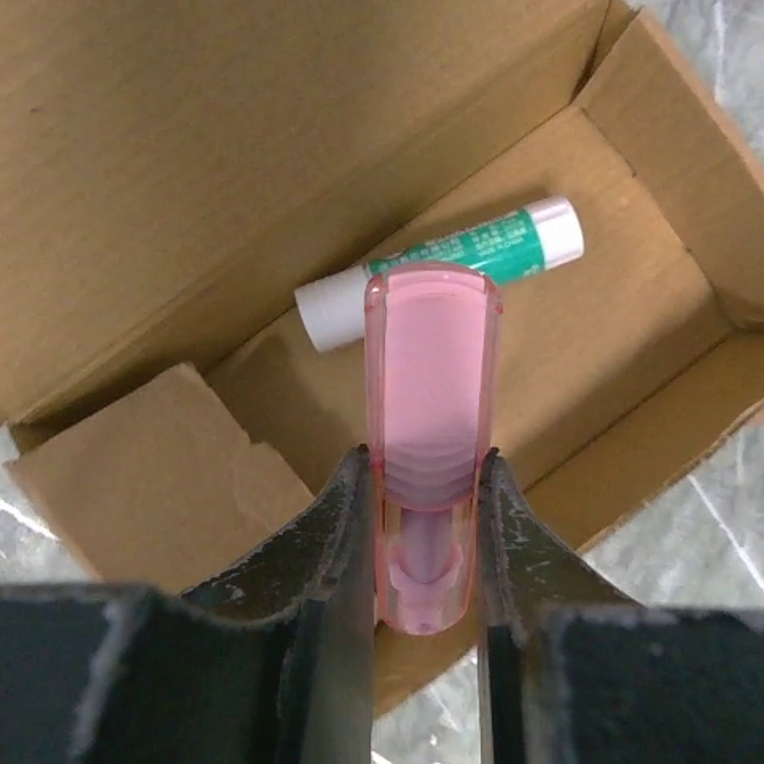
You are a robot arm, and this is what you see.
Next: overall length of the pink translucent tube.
It's about 7.7cm long.
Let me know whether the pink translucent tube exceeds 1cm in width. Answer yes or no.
Yes
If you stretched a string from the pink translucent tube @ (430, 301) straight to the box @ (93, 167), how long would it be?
Roughly 6.9cm.
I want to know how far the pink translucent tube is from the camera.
Somewhere near 12.9cm.
